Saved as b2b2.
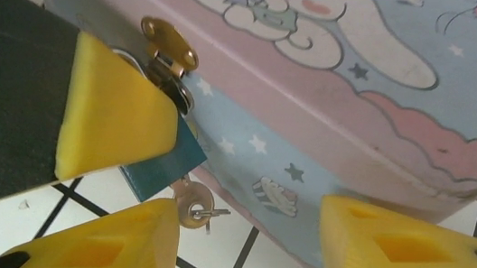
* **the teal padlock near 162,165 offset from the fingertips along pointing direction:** 1.6 cm
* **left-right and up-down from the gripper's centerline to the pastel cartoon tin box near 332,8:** right 2.9 cm, then up 4.1 cm
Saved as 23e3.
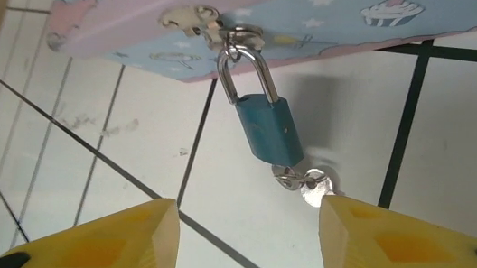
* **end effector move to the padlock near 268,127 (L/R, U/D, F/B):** right 0.8 cm, then up 0.1 cm, then forward 3.9 cm
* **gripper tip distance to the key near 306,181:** 5.4 cm
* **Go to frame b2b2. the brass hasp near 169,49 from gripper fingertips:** 5.2 cm
